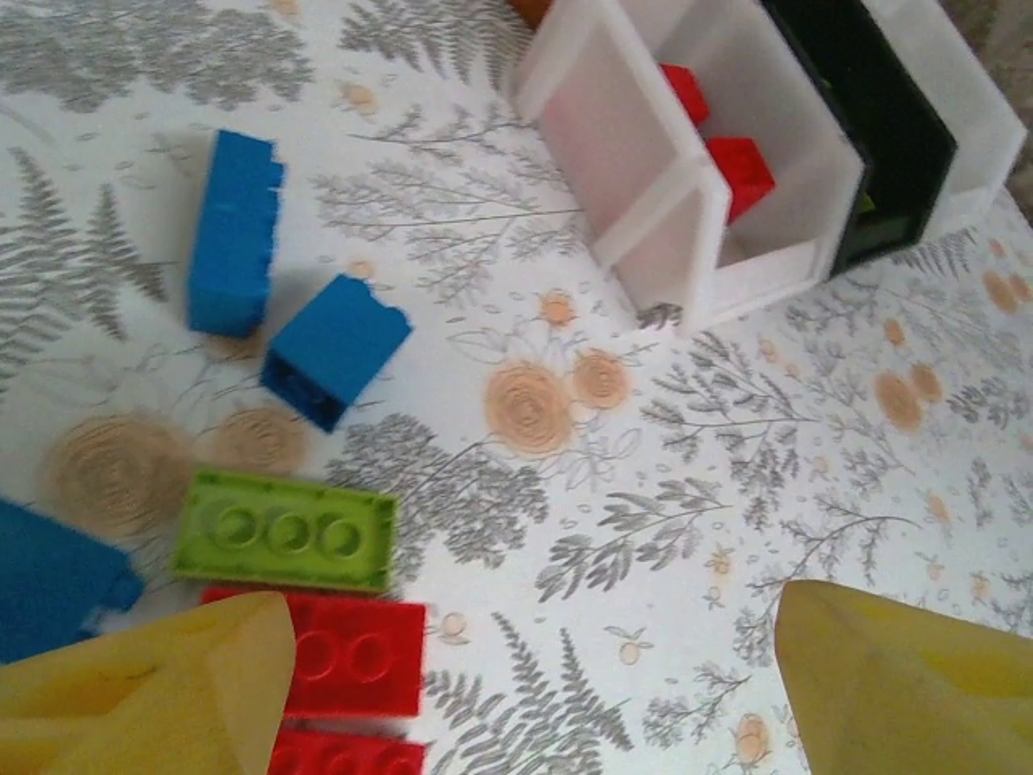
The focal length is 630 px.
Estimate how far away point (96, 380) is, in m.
0.197
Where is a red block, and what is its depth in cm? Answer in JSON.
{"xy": [360, 646], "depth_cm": 18.4}
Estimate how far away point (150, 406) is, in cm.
20.1
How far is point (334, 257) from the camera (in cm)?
25.1
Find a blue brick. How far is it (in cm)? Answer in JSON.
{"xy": [328, 354], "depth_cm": 20.2}
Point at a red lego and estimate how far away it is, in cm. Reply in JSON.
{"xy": [683, 81], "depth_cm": 35.0}
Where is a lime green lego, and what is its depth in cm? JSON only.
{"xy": [252, 528], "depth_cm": 19.2}
